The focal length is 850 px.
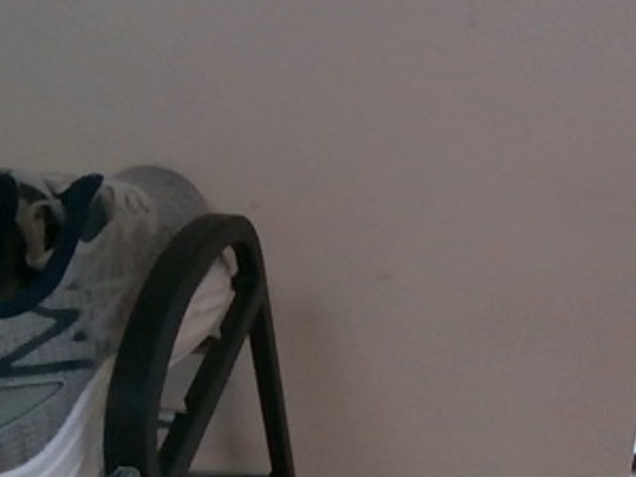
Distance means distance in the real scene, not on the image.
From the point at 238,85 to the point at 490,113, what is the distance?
0.145 m

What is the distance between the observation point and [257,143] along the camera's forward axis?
0.514 metres

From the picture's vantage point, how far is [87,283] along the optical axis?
34.0cm

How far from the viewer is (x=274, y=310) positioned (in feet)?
1.849

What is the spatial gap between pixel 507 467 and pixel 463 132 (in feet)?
0.888

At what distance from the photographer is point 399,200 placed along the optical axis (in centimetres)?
52.0

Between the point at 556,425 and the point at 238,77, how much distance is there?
32.5cm

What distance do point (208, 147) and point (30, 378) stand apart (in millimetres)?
230

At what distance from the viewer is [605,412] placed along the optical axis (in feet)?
1.898

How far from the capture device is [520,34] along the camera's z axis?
0.466 meters

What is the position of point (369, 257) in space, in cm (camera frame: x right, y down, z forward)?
(3.4, 1.3, 54.0)

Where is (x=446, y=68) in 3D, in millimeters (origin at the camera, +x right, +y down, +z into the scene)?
(73, -95, 480)

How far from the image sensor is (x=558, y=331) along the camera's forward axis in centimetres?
55.0

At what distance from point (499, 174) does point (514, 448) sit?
22.1cm

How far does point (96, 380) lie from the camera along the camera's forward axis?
1.120 feet

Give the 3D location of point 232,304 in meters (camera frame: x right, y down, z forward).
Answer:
(-0.048, 0.038, 0.492)

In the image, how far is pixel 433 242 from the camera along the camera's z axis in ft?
1.742

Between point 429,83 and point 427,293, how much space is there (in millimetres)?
139
